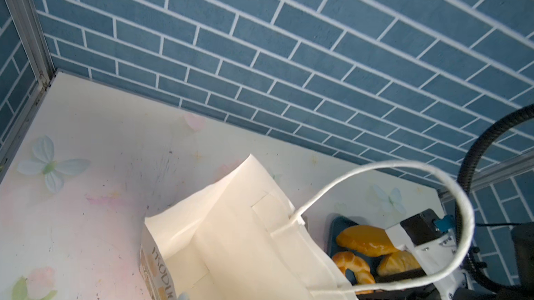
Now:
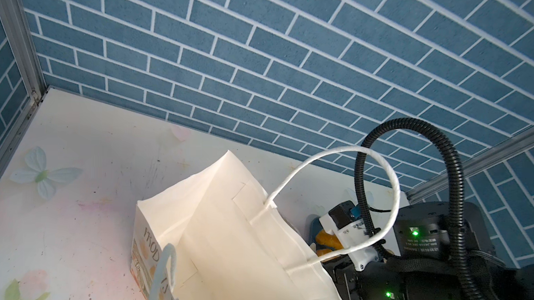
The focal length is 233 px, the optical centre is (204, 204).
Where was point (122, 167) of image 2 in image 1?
[132, 158]
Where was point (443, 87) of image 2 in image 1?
[499, 74]
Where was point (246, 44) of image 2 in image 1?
[270, 23]
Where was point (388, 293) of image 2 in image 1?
moved
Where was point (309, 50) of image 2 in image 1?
[343, 30]
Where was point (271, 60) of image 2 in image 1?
[298, 41]
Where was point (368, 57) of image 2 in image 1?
[413, 38]
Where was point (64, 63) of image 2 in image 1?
[72, 44]
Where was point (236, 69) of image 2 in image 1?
[258, 52]
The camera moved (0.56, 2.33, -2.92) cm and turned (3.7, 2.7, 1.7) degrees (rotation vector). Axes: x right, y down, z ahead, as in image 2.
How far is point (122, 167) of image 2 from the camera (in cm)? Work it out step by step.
Match in image 1: (132, 158)
Lens distortion: small
Corrected for the turn = (132, 158) rotated by (-3.7, -2.7, -1.7) degrees = (119, 175)
Parallax in y = 175 − 167 = 8 px, too small to triangulate
Depth by eye ≈ 51.0 cm
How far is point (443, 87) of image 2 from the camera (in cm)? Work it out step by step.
Match in image 1: (499, 74)
Lens distortion: small, but non-square pixels can throw off triangulation
Depth by eye ≈ 51.0 cm
